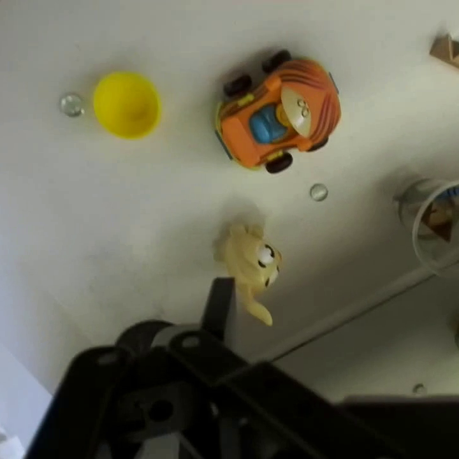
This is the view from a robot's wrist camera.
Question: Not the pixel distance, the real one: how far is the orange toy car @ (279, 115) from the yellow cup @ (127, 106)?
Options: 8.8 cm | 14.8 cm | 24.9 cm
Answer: 14.8 cm

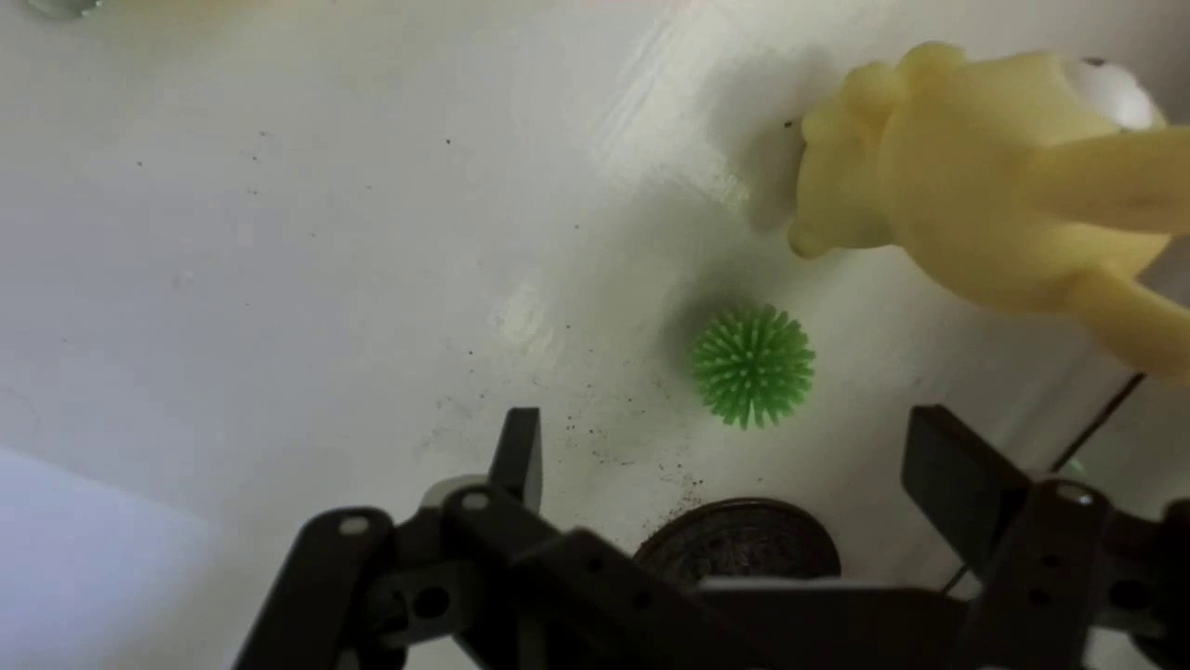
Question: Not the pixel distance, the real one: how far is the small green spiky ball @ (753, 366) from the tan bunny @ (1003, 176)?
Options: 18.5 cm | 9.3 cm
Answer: 9.3 cm

